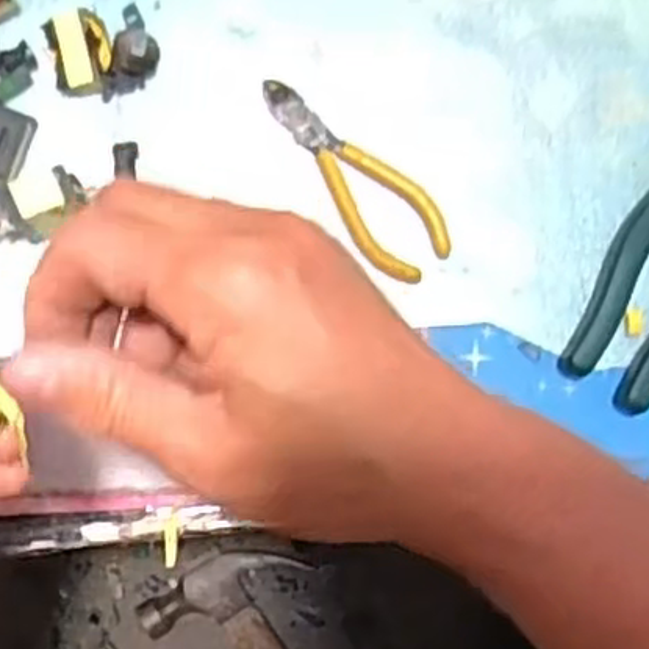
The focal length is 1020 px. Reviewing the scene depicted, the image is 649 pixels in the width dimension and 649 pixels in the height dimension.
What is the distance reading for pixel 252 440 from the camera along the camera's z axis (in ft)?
0.804

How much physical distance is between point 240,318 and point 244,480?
0.040 metres

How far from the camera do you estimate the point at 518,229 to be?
0.476 m

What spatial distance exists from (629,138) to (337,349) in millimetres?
288

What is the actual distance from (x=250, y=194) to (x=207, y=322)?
22.9 cm

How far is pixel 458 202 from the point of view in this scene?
0.474 meters

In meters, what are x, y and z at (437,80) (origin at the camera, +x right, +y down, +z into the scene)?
(0.051, -0.108, 0.478)

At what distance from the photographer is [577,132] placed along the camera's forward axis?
482 millimetres

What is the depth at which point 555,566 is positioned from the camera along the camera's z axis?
0.832 feet

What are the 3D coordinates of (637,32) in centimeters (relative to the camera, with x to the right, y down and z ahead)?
(14.3, -13.1, 48.7)

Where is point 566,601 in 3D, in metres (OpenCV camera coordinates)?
(0.063, 0.072, 0.257)

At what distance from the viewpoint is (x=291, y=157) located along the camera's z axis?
467mm

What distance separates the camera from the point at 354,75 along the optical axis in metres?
0.475

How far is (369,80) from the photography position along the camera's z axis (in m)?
0.475

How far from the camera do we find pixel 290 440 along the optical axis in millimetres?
244
